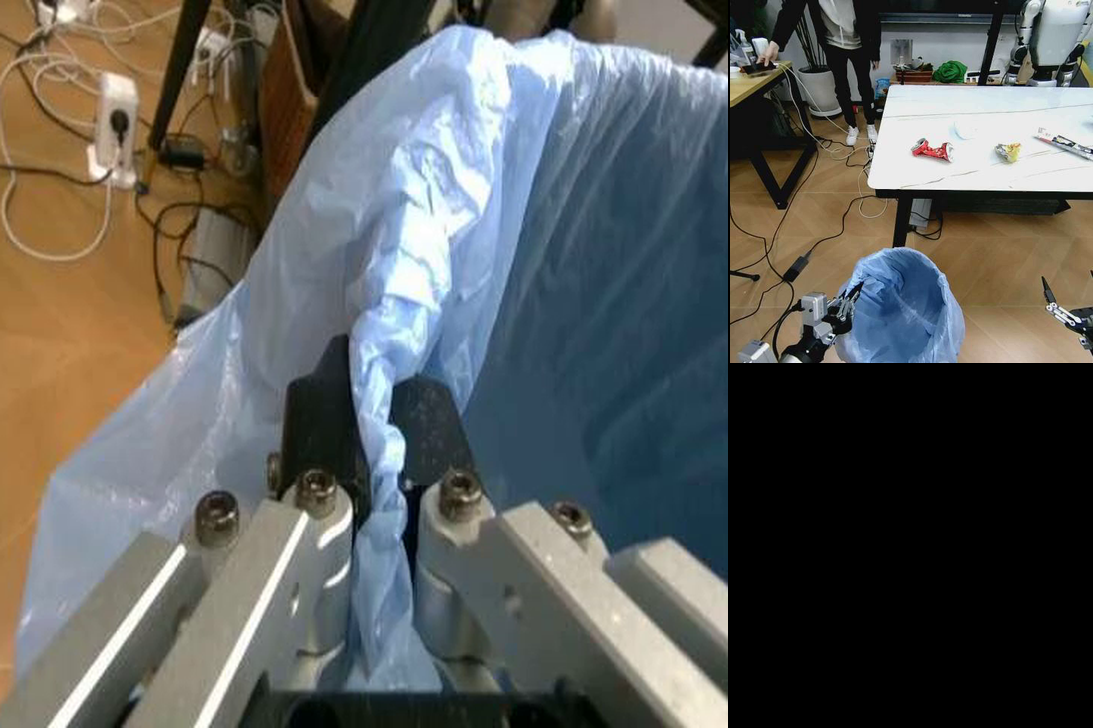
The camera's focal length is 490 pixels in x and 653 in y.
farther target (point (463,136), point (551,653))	point (463,136)
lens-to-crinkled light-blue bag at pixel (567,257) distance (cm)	19.5
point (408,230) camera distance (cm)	10.5
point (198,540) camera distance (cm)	9.0
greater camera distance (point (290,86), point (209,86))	point (209,86)
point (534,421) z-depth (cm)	23.0
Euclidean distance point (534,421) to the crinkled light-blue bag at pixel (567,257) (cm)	6.1
